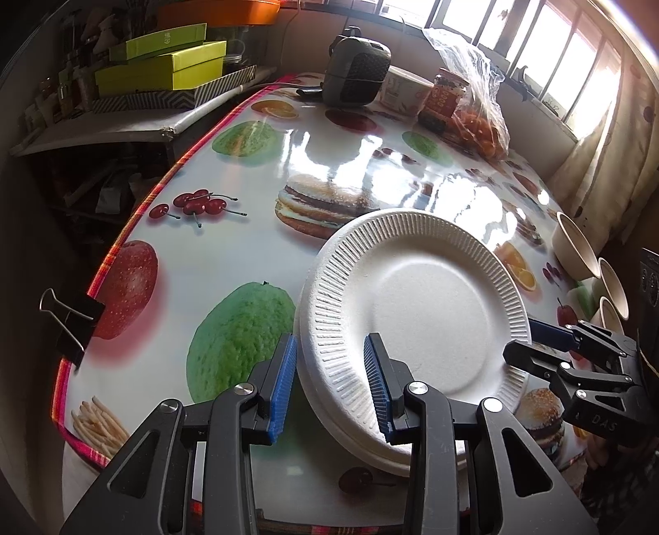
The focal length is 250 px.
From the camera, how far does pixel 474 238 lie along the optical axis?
0.18 meters

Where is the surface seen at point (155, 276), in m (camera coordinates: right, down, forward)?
(-0.118, 0.000, 0.145)

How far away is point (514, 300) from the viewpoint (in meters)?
0.16

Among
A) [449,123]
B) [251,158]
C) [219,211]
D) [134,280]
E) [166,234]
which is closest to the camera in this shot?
[134,280]

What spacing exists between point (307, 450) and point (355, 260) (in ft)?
0.37

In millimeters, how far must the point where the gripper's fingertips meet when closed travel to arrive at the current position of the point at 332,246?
54

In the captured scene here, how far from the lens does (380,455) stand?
0.327 ft

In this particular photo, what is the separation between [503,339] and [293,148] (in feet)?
0.90

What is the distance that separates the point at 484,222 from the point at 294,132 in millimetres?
259

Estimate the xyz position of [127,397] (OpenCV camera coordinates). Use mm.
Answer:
(-117, 71, 101)

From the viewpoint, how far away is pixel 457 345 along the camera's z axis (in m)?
0.15

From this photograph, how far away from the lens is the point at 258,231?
183 mm

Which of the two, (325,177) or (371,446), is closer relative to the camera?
(371,446)

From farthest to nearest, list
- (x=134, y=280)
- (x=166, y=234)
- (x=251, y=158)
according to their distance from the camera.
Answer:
(x=251, y=158)
(x=166, y=234)
(x=134, y=280)

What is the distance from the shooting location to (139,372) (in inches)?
4.37

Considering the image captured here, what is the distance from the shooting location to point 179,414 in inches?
2.38

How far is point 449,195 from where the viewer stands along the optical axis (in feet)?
0.90

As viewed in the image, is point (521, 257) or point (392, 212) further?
point (521, 257)

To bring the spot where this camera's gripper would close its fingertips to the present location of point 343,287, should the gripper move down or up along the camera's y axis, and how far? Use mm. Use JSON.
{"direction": "up", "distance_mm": 29}

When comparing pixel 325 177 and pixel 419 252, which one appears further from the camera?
pixel 325 177

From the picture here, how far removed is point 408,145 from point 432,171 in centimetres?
6.5

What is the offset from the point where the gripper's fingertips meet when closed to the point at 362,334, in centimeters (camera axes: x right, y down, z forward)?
(2.0, -0.2, 1.0)

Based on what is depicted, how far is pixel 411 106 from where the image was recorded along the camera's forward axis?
1.347 feet

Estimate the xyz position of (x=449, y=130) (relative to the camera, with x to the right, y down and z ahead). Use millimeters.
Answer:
(258, -310, 429)

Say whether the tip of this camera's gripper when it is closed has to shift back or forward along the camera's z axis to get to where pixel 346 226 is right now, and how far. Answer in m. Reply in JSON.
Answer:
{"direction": "forward", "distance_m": 0.023}

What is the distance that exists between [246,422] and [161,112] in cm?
45.7

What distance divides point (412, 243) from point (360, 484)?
162 mm
